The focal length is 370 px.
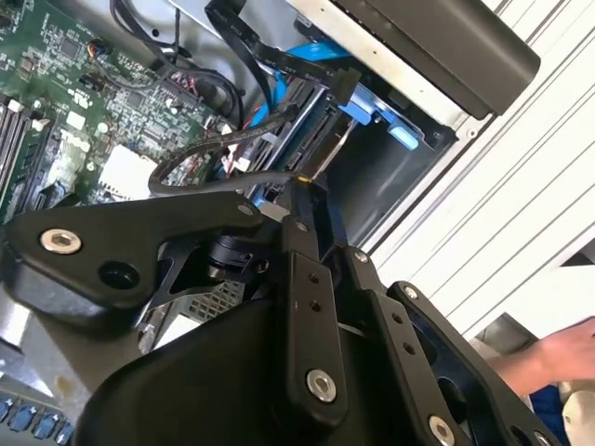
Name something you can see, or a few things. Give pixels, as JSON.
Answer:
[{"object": "black disk wire", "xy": [197, 189]}]

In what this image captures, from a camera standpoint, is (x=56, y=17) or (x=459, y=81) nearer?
(x=459, y=81)

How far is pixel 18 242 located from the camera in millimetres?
64

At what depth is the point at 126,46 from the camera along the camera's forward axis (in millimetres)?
298

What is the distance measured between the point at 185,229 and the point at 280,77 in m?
0.157

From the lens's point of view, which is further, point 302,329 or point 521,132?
point 521,132

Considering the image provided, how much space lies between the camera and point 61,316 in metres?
0.065

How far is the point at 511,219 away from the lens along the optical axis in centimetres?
38.0

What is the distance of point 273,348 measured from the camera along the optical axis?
7.6cm

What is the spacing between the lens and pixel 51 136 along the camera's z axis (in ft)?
1.067

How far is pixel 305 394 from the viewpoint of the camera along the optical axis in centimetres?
6.3

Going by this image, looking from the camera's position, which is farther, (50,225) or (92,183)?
(92,183)

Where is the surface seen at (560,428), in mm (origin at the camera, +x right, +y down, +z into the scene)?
(465, 366, 643)

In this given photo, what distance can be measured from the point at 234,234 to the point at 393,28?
0.114 meters

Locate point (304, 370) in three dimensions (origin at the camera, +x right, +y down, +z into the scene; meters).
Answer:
(0.001, 0.027, 0.067)

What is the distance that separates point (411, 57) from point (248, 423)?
0.155 metres

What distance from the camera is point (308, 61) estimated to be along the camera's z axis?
147mm
